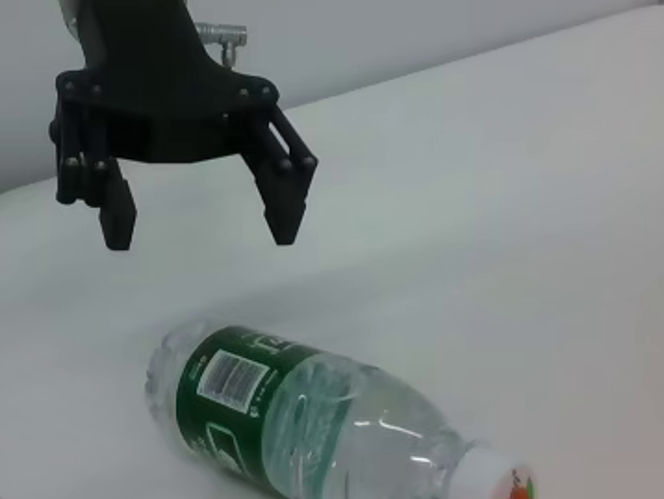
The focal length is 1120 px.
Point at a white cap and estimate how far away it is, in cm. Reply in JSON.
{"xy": [485, 477], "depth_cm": 39.1}
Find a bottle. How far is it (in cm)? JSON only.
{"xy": [321, 427], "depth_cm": 42.9}
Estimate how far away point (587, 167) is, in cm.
69.6
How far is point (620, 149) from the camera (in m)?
0.711
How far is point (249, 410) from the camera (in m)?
0.446
